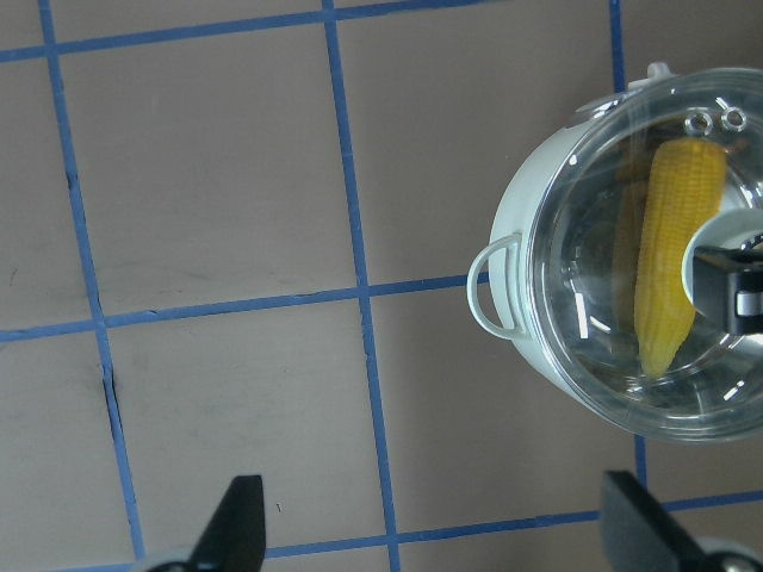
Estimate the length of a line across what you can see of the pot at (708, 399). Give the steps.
True span ~ 22.1 cm
Opposite edges: (615, 94), (615, 423)
Span in pixels = 423 - 94 = 329 px
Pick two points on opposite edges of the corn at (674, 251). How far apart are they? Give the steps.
True span ~ 18.1 cm
Opposite edges: (654, 377), (694, 138)
Span in pixels = sqrt((694 - 654)**2 + (377 - 138)**2) = 242 px
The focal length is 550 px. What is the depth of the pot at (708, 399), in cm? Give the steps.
Depth = focal length * true span / span in pixels = 550 * 22.1 / 329 = 36.9 cm
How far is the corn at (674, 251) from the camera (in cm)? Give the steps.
Depth = focal length * true span / span in pixels = 550 * 18.1 / 242 = 41.1 cm
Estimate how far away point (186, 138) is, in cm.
47.9
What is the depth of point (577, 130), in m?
0.380
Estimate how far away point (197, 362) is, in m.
0.502
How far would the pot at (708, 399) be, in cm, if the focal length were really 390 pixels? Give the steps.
Depth = focal length * true span / span in pixels = 390 * 22.1 / 329 = 26.2 cm
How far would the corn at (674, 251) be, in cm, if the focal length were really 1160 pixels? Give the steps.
Depth = focal length * true span / span in pixels = 1160 * 18.1 / 242 = 86.8 cm
